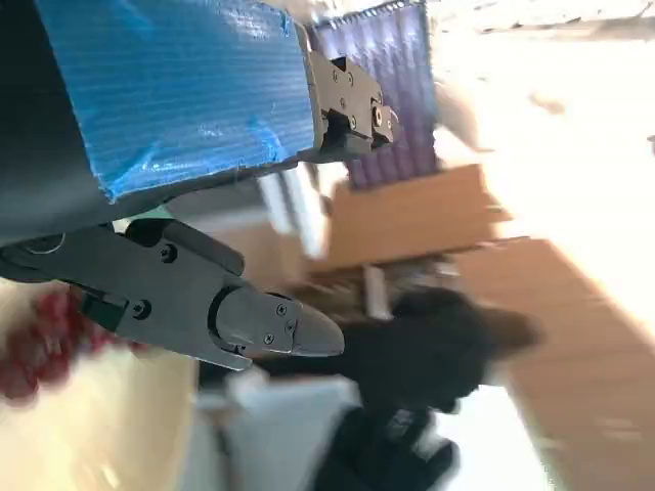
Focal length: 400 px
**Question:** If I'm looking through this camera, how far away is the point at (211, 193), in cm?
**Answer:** 157.4 cm

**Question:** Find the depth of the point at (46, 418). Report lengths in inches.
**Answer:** 11.0 in

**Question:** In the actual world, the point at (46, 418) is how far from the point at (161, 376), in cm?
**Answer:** 11.4 cm

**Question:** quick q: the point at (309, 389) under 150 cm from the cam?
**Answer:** Yes

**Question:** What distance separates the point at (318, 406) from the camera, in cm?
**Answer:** 103.7 cm

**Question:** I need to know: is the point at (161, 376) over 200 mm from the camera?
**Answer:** Yes

